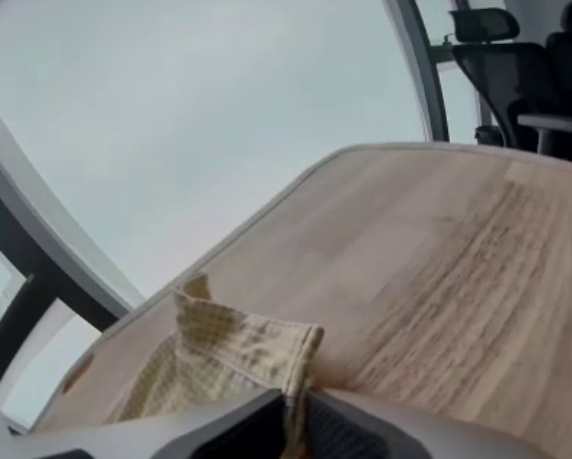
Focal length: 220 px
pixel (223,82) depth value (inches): 23.9
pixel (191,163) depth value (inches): 24.6
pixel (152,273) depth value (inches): 25.0
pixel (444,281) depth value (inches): 4.6
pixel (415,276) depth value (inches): 5.1
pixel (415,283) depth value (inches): 4.9
